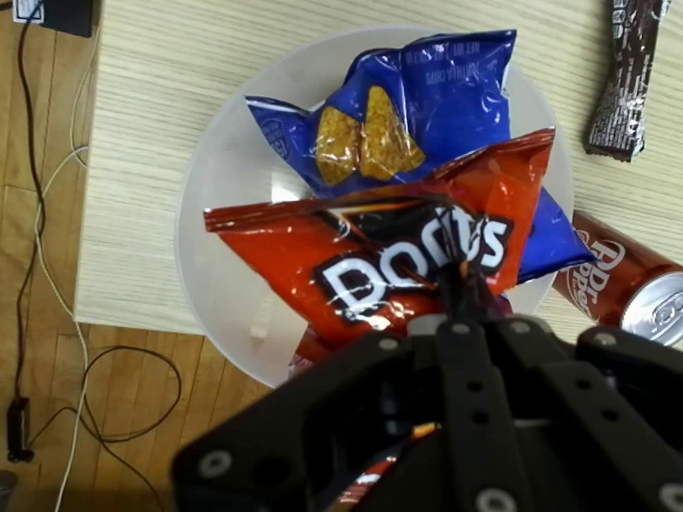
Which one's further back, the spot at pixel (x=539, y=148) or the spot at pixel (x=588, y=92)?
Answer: The spot at pixel (x=588, y=92) is further away.
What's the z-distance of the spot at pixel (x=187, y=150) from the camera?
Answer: Estimated at 30.8 cm.
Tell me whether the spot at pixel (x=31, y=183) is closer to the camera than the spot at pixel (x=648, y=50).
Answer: no
